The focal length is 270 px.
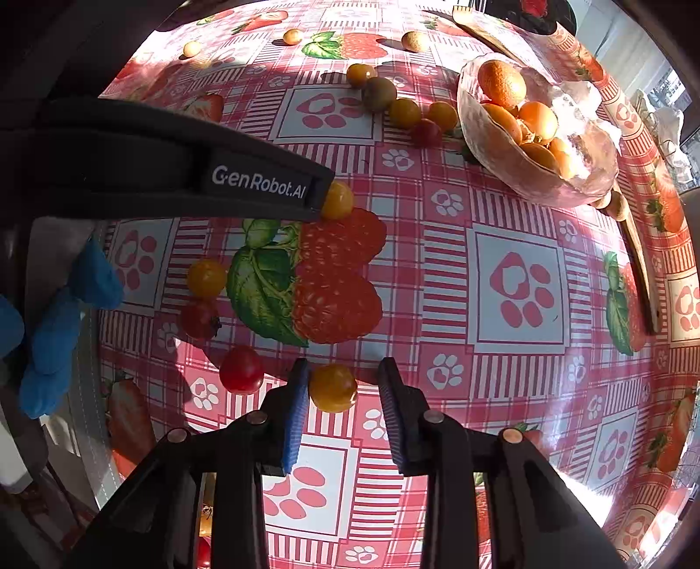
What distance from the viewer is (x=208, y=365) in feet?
0.44

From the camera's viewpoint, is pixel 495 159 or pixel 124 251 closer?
pixel 495 159

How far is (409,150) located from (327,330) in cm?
12.4

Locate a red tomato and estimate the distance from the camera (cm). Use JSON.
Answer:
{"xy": [241, 370], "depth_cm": 11.6}

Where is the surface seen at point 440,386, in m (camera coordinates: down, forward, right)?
(0.045, 0.127, 0.050)

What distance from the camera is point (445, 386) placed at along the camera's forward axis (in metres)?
0.13

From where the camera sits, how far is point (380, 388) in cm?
11.2

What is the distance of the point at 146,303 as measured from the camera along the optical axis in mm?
143

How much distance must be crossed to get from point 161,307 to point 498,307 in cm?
20.1

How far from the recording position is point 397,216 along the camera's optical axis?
14.4 centimetres

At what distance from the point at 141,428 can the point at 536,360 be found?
255mm

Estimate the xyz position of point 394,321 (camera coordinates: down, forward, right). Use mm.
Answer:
(11, 134, 26)

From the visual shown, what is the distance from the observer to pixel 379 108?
15.0 centimetres

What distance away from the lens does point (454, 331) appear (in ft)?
0.43

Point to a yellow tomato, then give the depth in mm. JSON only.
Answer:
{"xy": [333, 388], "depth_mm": 118}

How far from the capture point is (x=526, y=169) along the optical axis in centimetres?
10.4

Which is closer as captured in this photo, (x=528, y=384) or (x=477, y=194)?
(x=528, y=384)
